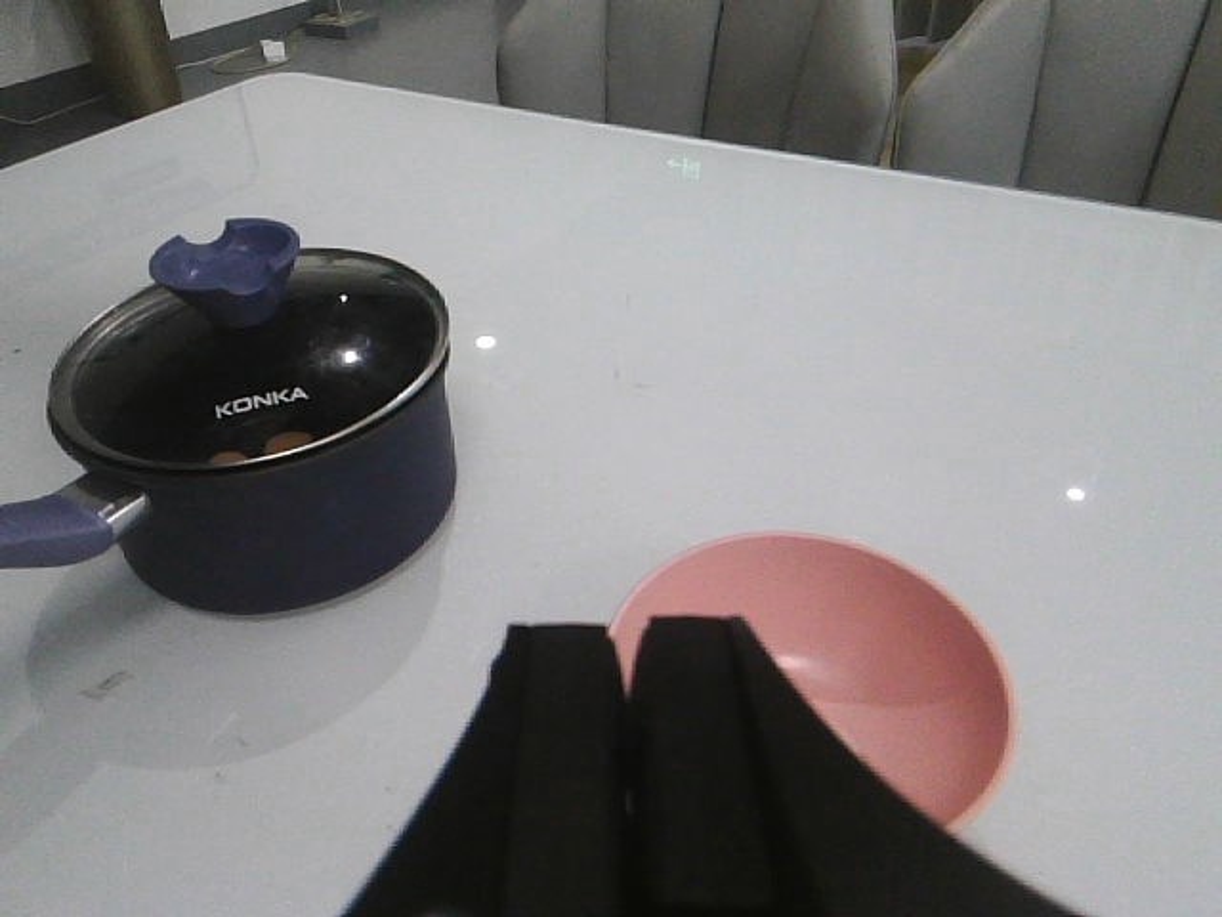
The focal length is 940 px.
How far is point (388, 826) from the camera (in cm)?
33.9
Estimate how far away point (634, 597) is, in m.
0.347
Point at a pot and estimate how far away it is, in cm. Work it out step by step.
Pixel: (252, 415)
Edge pixels: (204, 608), (284, 227)
Size in the image = √((284 − 204)² + (608 − 227)²) = 389 px
Real size ≈ 17.0 cm
Distance = focal length × real size ÷ size in the image = 940 × 17.0 ÷ 389 = 41.1 cm
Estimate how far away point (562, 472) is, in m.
0.498
